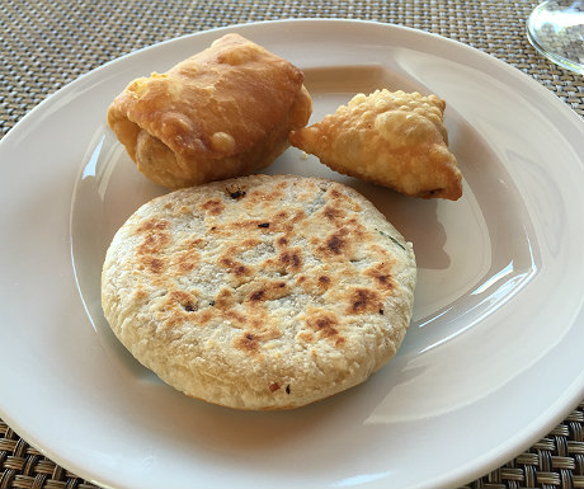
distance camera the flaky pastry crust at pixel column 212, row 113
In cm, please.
Roughly 39.3 centimeters
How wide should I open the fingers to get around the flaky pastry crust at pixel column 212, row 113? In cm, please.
Roughly 5.3 centimeters
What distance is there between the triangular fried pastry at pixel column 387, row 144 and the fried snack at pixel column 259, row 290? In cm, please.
Roughly 9.0 centimeters
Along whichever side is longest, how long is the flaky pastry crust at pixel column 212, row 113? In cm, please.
Roughly 7.9 centimeters
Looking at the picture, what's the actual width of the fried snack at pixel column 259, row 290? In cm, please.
Roughly 11.4 centimeters
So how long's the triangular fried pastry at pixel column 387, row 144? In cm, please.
Roughly 6.8 centimeters
